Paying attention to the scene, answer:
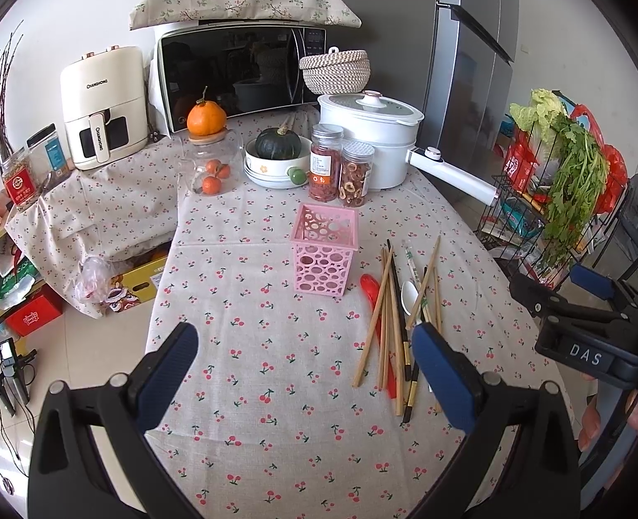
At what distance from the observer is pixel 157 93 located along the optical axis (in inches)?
16.03

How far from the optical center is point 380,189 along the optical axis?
21.14 inches

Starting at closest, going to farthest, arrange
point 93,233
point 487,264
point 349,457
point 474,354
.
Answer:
point 349,457
point 474,354
point 487,264
point 93,233

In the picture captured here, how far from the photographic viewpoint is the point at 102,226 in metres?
0.471

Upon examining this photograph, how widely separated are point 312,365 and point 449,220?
16.42 inches

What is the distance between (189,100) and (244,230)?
0.348 metres

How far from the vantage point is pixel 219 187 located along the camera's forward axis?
49.6cm

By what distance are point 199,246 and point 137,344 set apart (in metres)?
0.437

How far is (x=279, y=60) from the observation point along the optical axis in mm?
506

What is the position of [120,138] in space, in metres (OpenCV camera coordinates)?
(-0.467, -0.286, 0.416)

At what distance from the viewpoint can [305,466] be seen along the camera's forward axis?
196 millimetres

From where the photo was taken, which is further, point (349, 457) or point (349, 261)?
point (349, 261)

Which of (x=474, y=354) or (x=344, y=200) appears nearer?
(x=474, y=354)

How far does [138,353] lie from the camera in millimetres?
541

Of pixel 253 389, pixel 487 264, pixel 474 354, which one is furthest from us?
pixel 487 264

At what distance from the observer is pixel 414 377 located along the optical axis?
267 mm

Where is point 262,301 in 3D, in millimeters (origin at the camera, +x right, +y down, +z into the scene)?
(-77, 57, 339)

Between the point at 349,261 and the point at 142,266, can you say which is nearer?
the point at 349,261

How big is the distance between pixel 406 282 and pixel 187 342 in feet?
1.040

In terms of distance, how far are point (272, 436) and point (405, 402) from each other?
0.152 metres

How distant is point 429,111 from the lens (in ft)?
1.942

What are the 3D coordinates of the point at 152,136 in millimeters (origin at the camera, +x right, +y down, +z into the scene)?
(-430, -321, 504)

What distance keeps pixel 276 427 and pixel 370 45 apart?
957 millimetres
